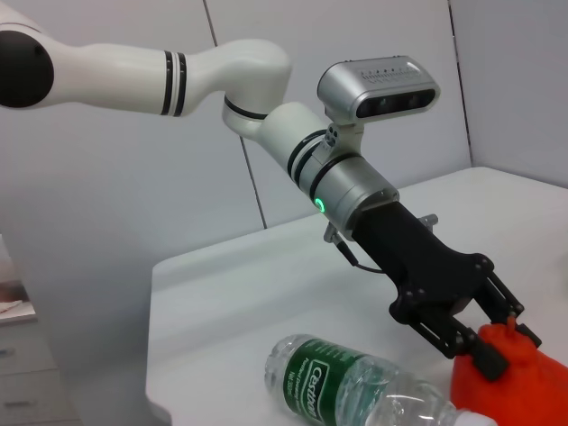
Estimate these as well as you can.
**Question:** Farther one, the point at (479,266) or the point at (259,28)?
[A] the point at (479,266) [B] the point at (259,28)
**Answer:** [B]

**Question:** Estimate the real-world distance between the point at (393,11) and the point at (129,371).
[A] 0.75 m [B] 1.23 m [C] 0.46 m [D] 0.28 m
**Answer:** [A]

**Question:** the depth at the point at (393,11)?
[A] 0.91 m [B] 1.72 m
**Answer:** [A]

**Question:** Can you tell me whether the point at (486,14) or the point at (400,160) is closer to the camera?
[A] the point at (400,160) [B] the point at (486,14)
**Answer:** [B]

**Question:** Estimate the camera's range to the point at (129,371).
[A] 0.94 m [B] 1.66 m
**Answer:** [A]

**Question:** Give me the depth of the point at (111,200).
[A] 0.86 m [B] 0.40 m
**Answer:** [A]

